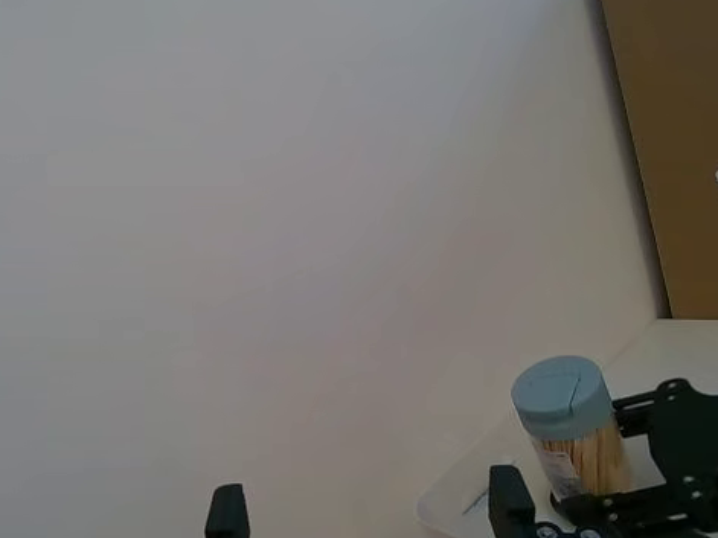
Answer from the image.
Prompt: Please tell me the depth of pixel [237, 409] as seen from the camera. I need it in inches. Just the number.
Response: 18.5

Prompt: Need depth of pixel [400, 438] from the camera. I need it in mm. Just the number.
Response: 573

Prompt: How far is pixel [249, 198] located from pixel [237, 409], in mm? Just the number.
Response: 169

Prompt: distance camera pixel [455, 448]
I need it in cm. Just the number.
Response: 61.9

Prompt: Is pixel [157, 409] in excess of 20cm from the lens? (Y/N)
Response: Y

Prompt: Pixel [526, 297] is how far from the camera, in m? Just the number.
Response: 0.704

